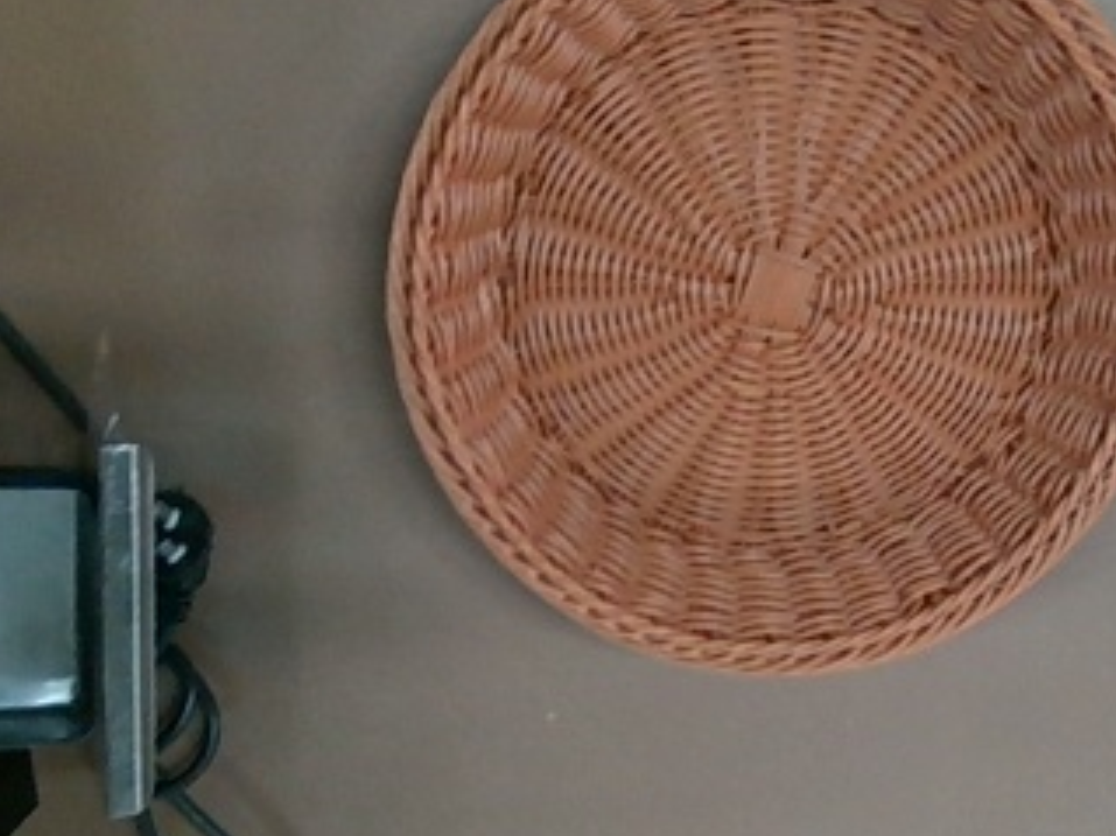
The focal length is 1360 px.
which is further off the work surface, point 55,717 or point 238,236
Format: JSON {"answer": "point 55,717"}
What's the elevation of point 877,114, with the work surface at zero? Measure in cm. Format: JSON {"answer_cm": 1.7}
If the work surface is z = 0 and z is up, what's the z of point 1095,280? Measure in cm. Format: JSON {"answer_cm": 3.4}
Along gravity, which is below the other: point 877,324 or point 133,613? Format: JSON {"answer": "point 877,324"}
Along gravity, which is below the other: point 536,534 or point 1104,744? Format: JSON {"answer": "point 1104,744"}
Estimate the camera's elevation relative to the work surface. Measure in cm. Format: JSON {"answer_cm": 55.9}
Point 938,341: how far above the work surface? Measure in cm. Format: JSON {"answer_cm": 1.6}
